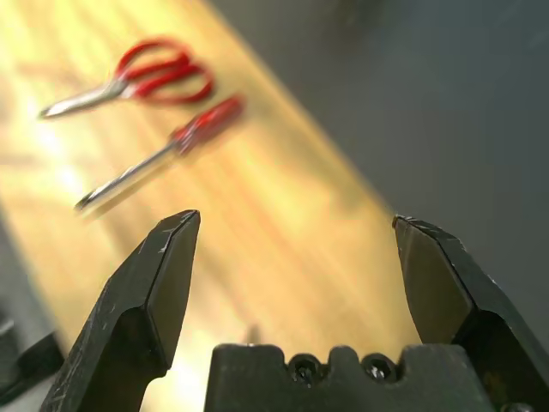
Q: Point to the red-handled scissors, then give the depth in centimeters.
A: (141, 76), 33.9 cm
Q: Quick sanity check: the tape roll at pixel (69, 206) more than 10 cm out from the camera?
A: no tape roll visible
